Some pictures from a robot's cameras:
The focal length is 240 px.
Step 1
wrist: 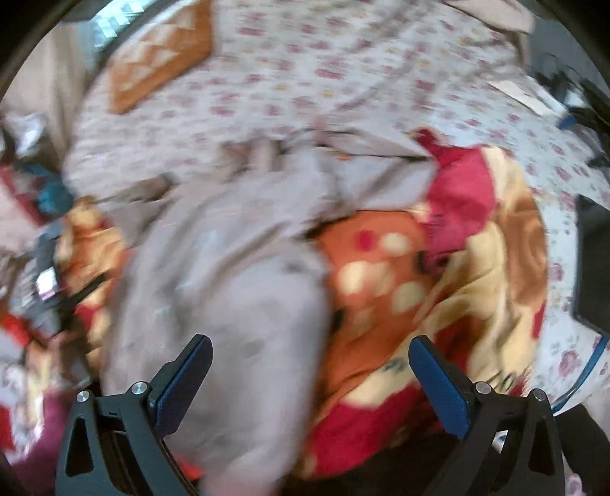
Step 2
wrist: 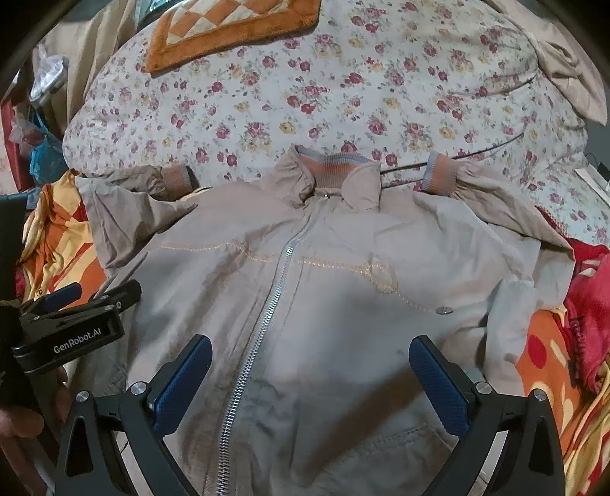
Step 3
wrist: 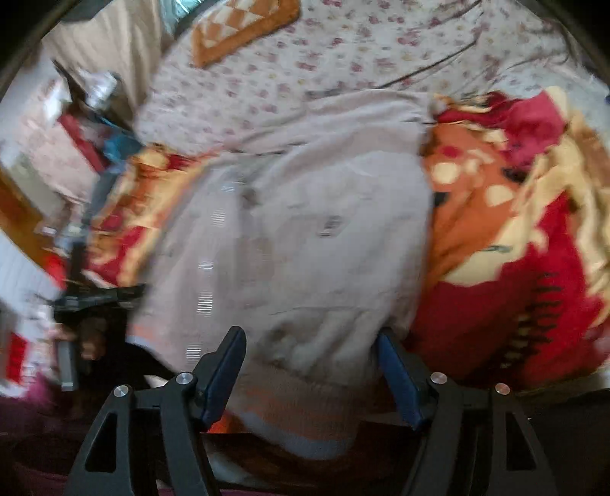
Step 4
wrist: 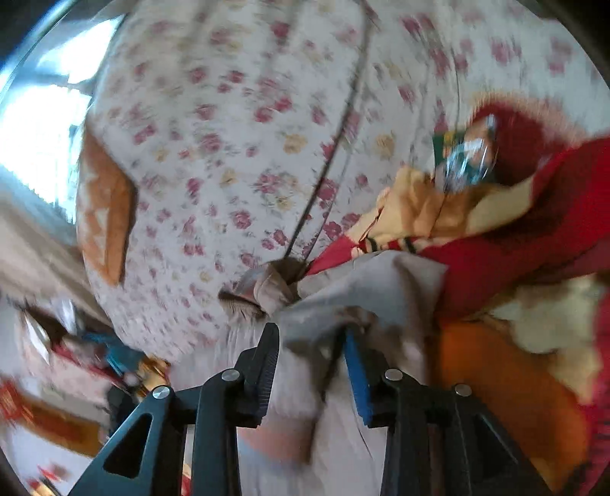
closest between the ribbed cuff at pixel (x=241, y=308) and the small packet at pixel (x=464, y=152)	The small packet
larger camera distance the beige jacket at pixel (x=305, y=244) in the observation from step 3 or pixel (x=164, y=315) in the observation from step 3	Pixel (x=164, y=315) in the observation from step 3
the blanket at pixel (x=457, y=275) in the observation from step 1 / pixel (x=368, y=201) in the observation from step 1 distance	16.1 centimetres
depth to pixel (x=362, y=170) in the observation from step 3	20.8 centimetres
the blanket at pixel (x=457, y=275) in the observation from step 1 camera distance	20.5 centimetres
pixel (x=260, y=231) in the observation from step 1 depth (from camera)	30.5 centimetres
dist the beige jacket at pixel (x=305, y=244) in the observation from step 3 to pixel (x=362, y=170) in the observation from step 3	9.7 centimetres
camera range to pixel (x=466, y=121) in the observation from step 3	24.9 centimetres
